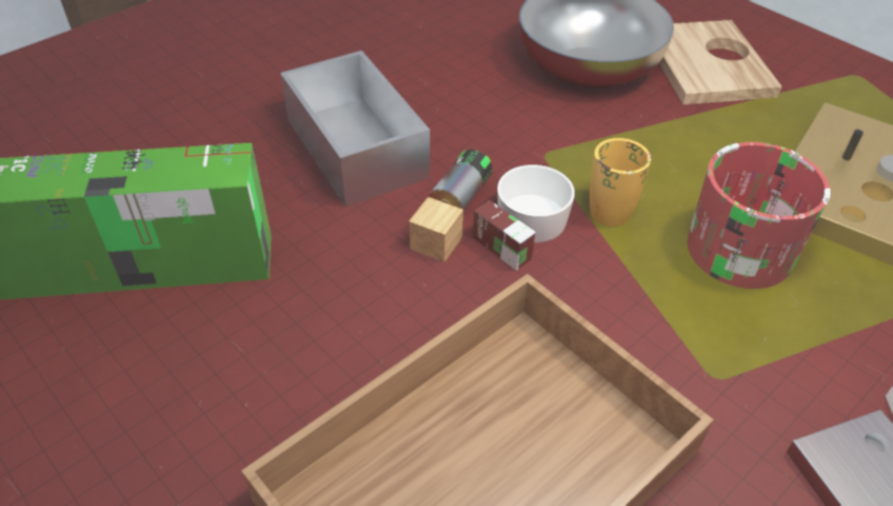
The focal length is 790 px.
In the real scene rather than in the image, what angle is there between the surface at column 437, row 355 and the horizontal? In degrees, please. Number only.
90
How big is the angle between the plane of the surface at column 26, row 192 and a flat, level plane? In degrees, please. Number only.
0
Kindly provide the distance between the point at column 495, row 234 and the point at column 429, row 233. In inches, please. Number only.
2.1
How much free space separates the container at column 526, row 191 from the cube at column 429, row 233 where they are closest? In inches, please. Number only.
1.4
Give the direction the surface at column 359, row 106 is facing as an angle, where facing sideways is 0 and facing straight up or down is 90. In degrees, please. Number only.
90
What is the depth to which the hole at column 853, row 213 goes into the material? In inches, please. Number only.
0.3
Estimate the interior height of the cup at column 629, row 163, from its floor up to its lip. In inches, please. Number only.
2.3
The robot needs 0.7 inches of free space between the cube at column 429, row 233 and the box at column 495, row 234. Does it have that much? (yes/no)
No.
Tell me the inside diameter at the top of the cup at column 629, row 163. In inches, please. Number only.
1.6
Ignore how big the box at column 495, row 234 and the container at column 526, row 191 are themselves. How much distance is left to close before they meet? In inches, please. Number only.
0.2
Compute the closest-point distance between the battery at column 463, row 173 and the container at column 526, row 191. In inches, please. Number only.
0.8
